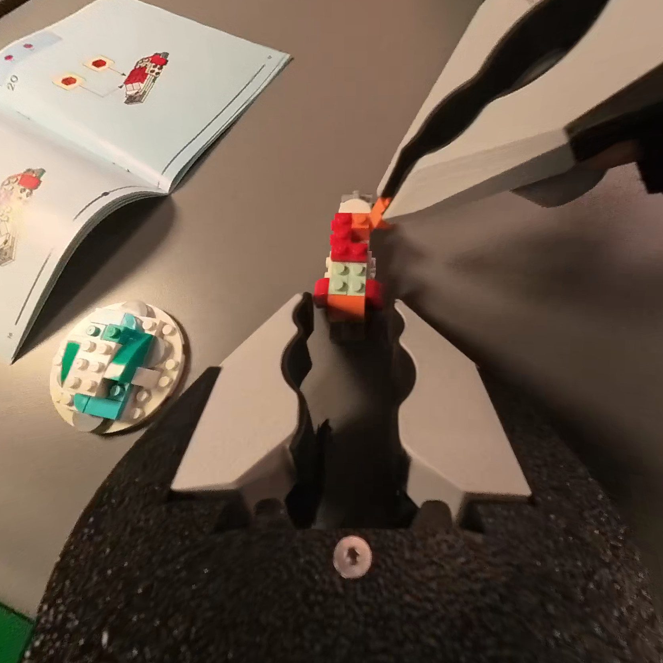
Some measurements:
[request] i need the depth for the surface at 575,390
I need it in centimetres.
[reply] 13.2
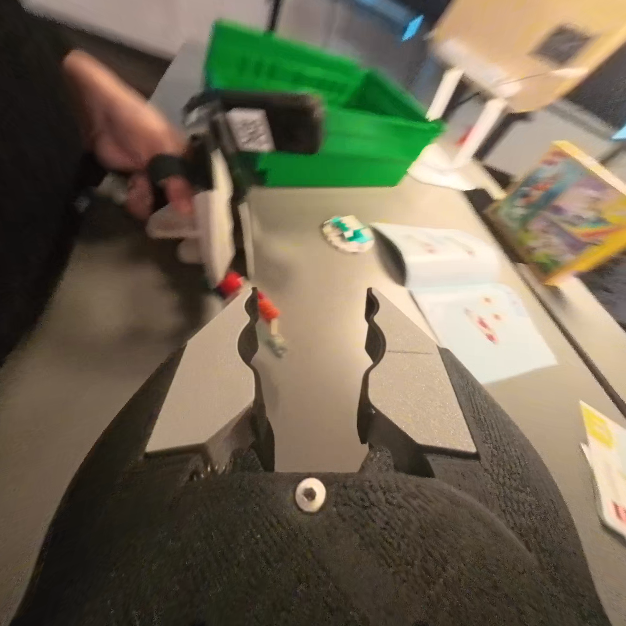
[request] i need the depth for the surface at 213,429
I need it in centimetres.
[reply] 6.6
